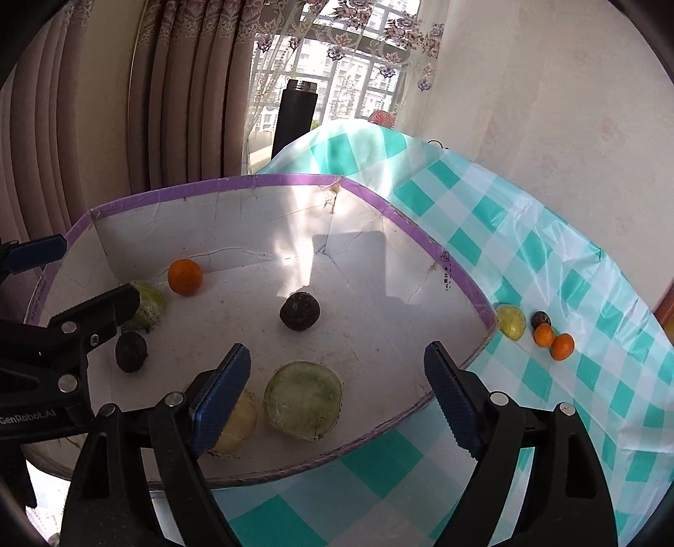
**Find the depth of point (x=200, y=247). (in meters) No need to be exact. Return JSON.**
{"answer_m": 0.27}

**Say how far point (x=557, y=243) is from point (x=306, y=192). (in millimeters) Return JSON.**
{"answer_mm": 435}

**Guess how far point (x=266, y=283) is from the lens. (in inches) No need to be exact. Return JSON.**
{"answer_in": 12}

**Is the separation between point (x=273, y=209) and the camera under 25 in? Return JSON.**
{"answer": true}

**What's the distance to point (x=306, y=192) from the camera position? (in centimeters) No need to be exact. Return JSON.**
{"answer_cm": 29}

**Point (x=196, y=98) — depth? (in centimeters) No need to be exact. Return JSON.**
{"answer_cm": 49}

